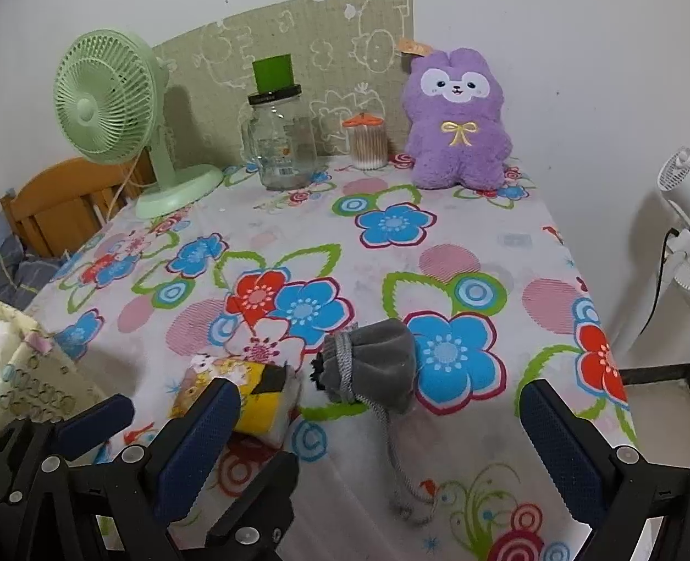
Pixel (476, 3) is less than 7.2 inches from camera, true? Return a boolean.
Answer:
False
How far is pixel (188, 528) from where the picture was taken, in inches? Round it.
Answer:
That's 5 inches.
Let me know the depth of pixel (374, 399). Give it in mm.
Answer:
I'd estimate 173 millimeters.
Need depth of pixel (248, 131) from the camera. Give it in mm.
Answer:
Close to 414 millimeters.
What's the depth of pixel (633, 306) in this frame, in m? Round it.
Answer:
Looks like 0.59 meters.
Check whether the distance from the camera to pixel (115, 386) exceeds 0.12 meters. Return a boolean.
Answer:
True
